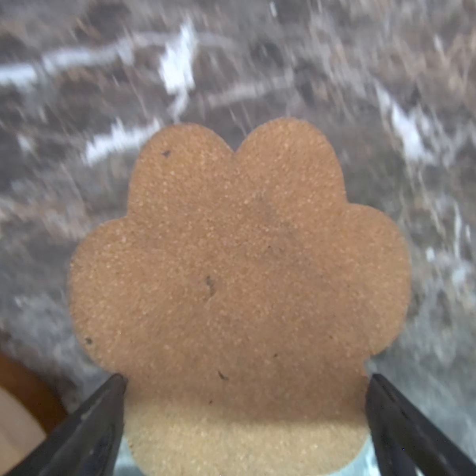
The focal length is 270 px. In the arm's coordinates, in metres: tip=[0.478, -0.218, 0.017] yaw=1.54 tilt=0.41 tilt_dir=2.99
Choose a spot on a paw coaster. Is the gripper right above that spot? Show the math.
Paw coaster: pixel (239, 263)
Going straight down, the gripper lands at: (241, 390)
Offset right in the image ≈ 0.000 m
Offset up in the image ≈ 0.042 m
Image right, in the arm's axes = (cos(yaw), sin(yaw)) = (cos(1.54), sin(1.54)) = (0.031, 1.000)
Image up, in the arm's axes = (-sin(yaw), cos(yaw)) = (-1.000, 0.031)
Move = offset right × image right + offset up × image up = 0.000 × (0.031, 1.000) + 0.042 × (-1.000, 0.031) = (-0.042, 0.001) m
New position = tip + move = (0.478, -0.218) + (-0.042, 0.001) = (0.436, -0.217) m
Length of the move = √((-0.042)² + 0.001²) = 0.042 m
Lined up (within 0.02 m)? 0.042 ≥ 0.02, so no
